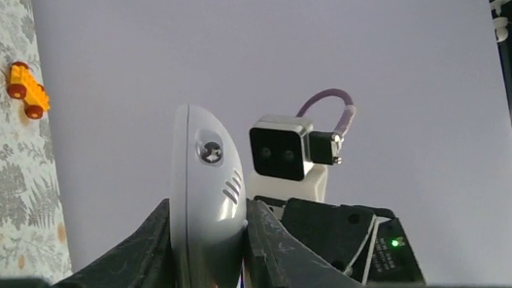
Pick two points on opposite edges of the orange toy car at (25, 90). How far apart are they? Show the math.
Actual size ≈ 9.8 cm
Opposite edges: (10, 68), (42, 114)
Size in the image = sqrt((42 - 10)^2 + (114 - 68)^2) = 56 px
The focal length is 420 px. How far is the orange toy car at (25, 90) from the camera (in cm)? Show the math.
Distance = focal length * actual size / size in the image = 420 * 9.8 / 56 = 73.5 cm
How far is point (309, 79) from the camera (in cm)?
87.0
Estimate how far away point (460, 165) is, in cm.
86.6
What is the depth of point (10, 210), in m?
0.630
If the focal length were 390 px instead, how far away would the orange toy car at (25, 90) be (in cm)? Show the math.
Distance = focal length * actual size / size in the image = 390 * 9.8 / 56 = 68.3 cm
